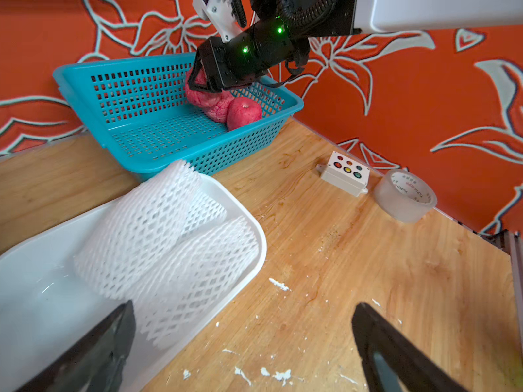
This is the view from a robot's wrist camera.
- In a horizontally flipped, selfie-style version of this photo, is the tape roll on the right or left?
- Left
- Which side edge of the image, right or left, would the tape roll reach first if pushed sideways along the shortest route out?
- Right
